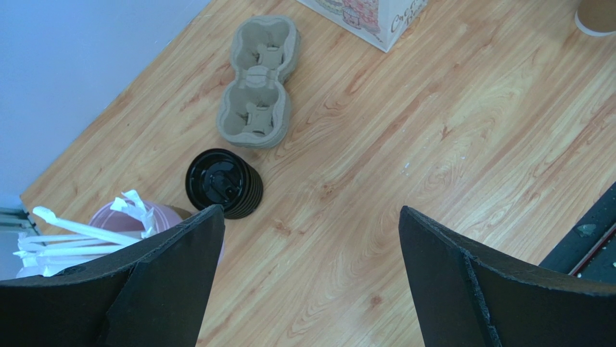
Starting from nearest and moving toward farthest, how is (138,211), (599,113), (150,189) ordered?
(138,211) → (599,113) → (150,189)

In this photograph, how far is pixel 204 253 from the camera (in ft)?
0.402

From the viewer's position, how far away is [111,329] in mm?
66

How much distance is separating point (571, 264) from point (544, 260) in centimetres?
3.7

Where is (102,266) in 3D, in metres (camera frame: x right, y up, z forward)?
(-0.053, -0.022, 0.077)

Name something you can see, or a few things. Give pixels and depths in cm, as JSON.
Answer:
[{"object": "lids", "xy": [223, 182], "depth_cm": 43.5}]

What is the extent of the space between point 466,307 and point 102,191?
2.080 feet

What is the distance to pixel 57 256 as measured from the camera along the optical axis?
1.099ft

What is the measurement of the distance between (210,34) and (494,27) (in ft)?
1.614

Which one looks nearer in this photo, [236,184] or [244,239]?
[236,184]

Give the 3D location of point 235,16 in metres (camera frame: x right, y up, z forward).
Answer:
(-0.146, 0.301, 0.586)

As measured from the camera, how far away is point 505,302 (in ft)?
0.220

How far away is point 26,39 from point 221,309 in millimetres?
481

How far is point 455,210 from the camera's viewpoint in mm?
437

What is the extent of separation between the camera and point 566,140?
1.407 ft

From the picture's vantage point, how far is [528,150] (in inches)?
17.15

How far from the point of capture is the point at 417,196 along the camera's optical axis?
0.452m
